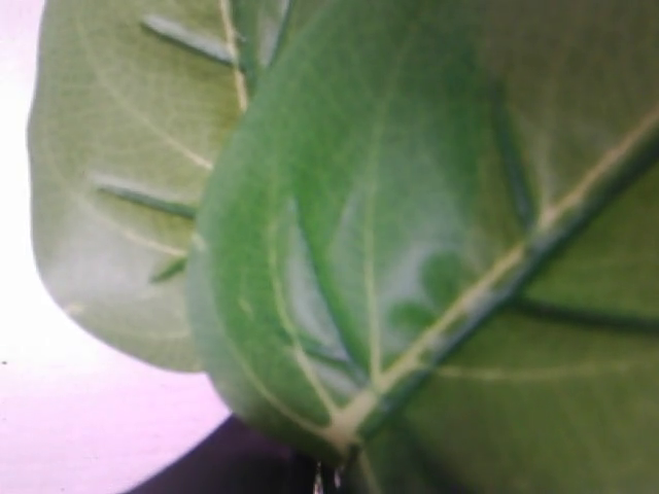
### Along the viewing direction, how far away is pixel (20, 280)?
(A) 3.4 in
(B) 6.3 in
(B) 6.3 in

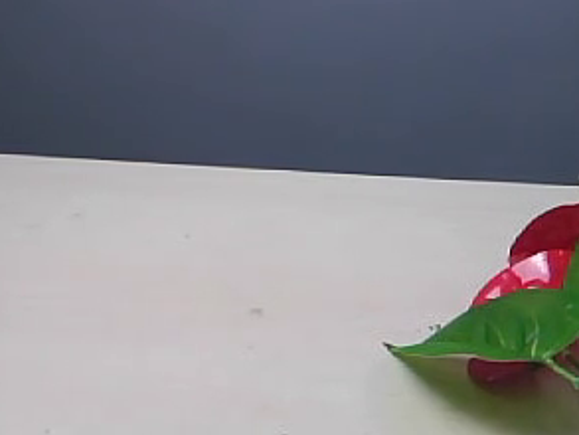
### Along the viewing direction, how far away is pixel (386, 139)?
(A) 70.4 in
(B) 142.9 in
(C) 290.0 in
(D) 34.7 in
(D) 34.7 in

